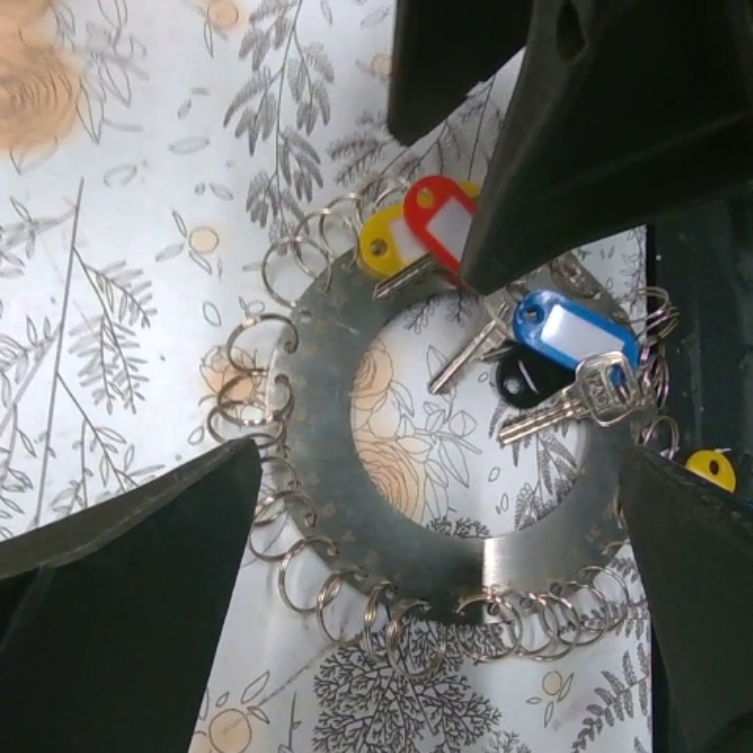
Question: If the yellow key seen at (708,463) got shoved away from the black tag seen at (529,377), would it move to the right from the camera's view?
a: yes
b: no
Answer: a

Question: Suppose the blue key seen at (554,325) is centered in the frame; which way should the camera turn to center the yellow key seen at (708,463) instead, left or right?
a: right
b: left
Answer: a

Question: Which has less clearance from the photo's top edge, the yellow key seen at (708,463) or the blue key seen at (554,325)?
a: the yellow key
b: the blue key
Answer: b

